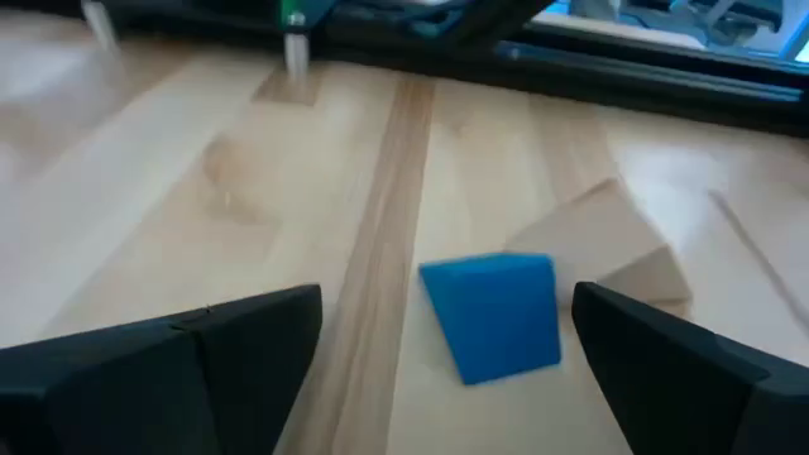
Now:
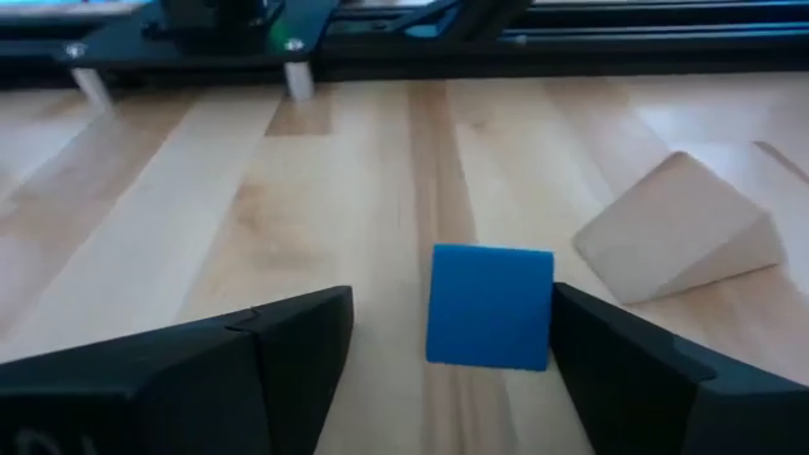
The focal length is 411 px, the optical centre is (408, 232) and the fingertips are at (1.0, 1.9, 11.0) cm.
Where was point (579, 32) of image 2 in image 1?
[571, 56]
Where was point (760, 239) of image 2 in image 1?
[662, 272]
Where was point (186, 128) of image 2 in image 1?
[180, 77]
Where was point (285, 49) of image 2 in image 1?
[287, 21]
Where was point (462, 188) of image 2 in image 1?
[418, 182]
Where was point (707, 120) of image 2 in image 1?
[674, 163]
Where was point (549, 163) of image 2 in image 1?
[509, 174]
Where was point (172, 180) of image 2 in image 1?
[152, 122]
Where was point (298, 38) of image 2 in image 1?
[302, 12]
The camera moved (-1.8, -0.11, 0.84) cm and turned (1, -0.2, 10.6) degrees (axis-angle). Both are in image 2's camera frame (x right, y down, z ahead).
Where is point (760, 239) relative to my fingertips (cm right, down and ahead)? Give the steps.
Same point in image 1: (662, 272)
Lens distortion: small
Without the rotation = (662, 272) rotated by (-1, 0.2, -10.6) degrees = (668, 232)
Disparity in x = 668 - 760 = -92 px
Pixels from centre = 668 - 408 = 260 px
Depth = (focal length * move right - pixels from centre * move ahead) / disparity = (411 * (-1.8) - 260 * 0.84) / (-92) = (-739.8 - 218.4) / (-92) = -958.2 / (-92) = 10.4 cm
Right of the camera = (x - centre x) * depth / focal length = (760 - 408) * 10.4 / 411 = 8.9 cm
Down from the camera = (y - centre y) * depth / focal length = (239 - 232) * 10.4 / 411 = 0.2 cm
From the fingertips = (right, down, depth) - fingertips = (8.9, 0.2, 10.4) - (1.0, 1.9, 11.0) = (7.9, -1.7, -0.6) cm
Is that point where the fingertips would close? no
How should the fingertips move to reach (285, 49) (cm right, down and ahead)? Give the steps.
Same point in image 1: (287, 21)
Lens distortion: small
Without the rotation = (287, 21) rotated by (-1, 0.2, -10.6) degrees = (254, 56)
Disparity in x = 254 - 285 = -31 px
Pixels from centre = 254 - 408 = -154 px
Depth = (focal length * move right - pixels from centre * move ahead) / disparity = (411 * (-1.8) - (-154) * 0.84) / (-31) = (-739.8 - (-129.36)) / (-31) = -610.44 / (-31) = 19.7 cm
Right of the camera = (x - centre x) * depth / focal length = (285 - 408) * 19.7 / 411 = -5.9 cm
Down from the camera = (y - centre y) * depth / focal length = (49 - 232) * 19.7 / 411 = -8.8 cm
From the fingertips = (right, down, depth) - fingertips = (-5.9, -8.8, 19.7) - (1.0, 1.9, 11.0) = (-6.9, -10.7, 8.7) cm
Is that point where the fingertips would close? no
